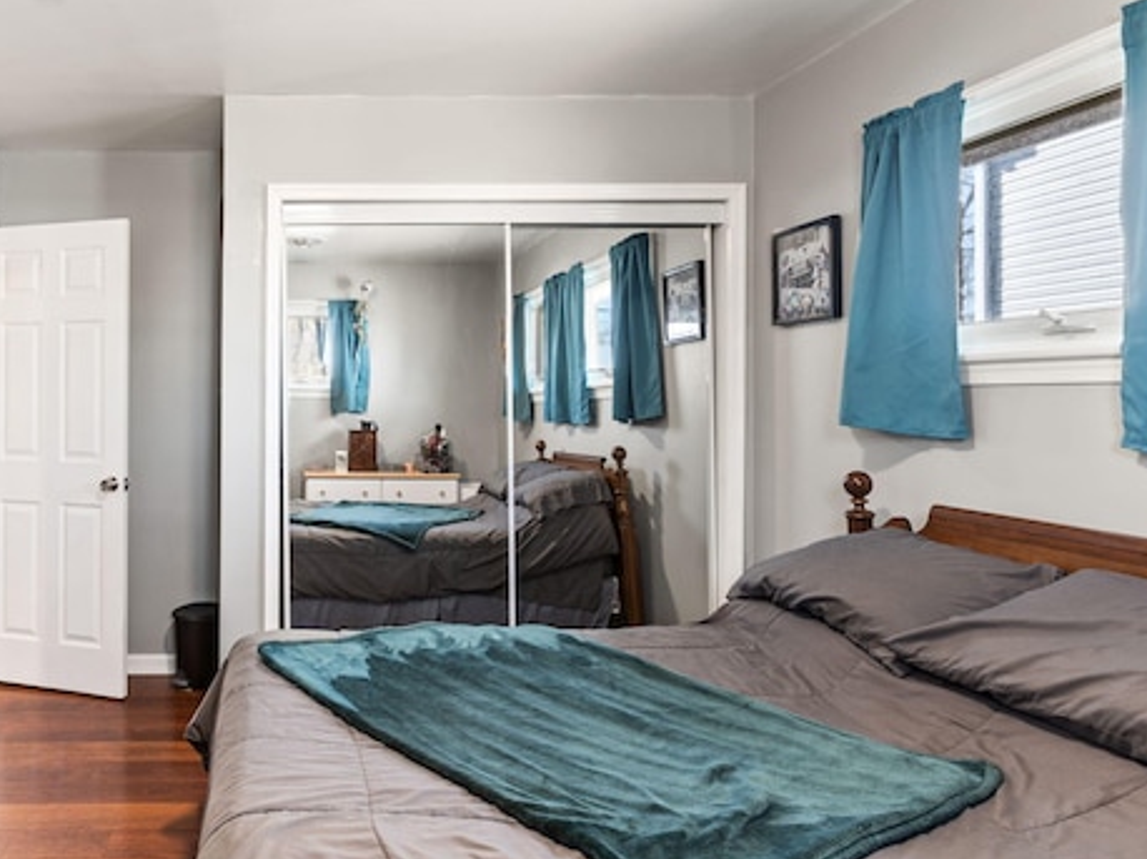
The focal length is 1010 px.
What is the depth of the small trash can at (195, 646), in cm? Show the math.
Edge pixels: (194, 601), (199, 690)
Actual span ≈ 38.7 cm
Span in pixels = √((199 − 194)² + (690 − 601)²) = 89 px
Depth = focal length × actual span / span in pixels = 1010 × 38.7 / 89 = 439.2 cm
